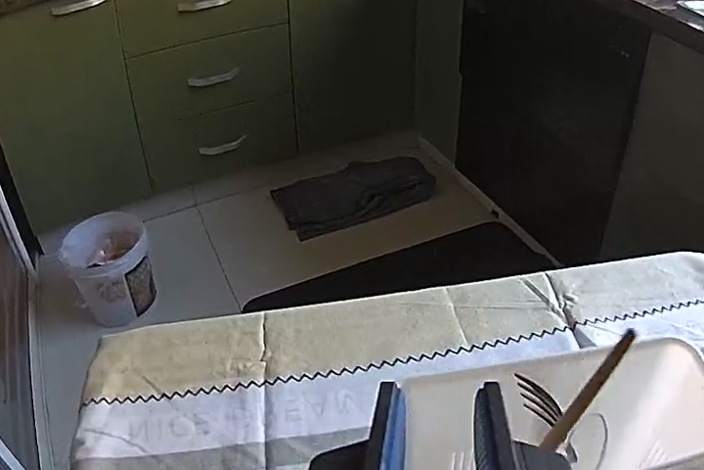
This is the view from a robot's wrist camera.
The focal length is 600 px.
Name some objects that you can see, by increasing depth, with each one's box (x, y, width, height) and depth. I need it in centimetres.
- metal fork: [514, 372, 63, 94]; 25.6 cm
- white plastic bucket: [58, 212, 98, 116]; 141.3 cm
- dark floor mat: [242, 221, 312, 91]; 164.8 cm

